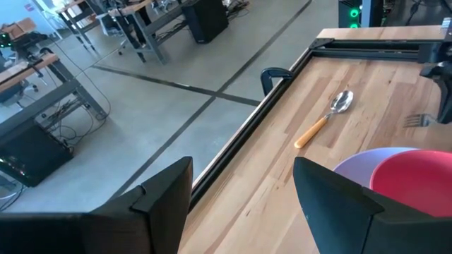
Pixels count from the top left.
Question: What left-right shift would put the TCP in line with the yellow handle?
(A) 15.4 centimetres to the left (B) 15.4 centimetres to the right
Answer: B

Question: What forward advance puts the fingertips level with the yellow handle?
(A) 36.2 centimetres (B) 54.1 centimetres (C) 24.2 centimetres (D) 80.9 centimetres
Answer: A

